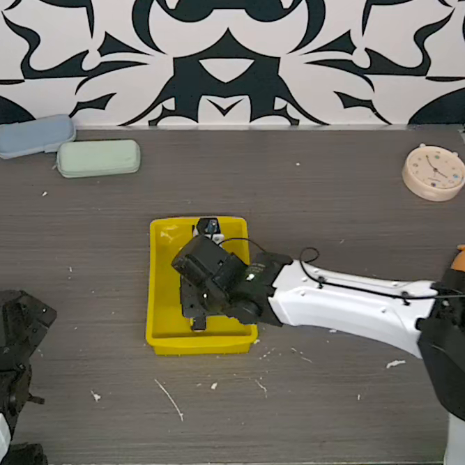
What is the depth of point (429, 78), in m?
1.18
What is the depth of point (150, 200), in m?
1.11
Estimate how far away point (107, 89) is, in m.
1.20
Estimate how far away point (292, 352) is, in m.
0.90
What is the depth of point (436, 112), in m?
1.25
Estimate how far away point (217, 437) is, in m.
0.82
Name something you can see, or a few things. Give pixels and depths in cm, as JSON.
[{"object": "blue-grey glasses case", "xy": [10, 140], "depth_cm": 118.3}, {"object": "green glasses case", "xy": [108, 157], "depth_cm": 114.5}, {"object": "round beige alarm clock", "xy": [431, 173], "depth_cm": 112.4}]
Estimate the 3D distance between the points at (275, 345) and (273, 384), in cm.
6.7
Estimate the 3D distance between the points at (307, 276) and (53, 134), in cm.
76.8
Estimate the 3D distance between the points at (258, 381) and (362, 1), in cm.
74.3
